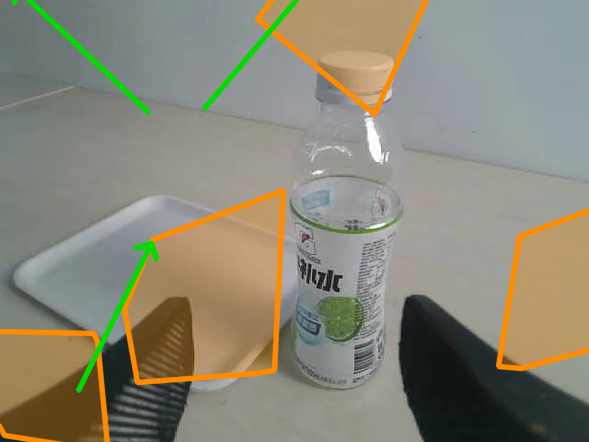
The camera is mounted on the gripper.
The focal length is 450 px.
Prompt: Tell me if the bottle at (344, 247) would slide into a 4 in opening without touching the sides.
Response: Yes

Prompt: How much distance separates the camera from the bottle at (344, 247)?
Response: 10.5 in

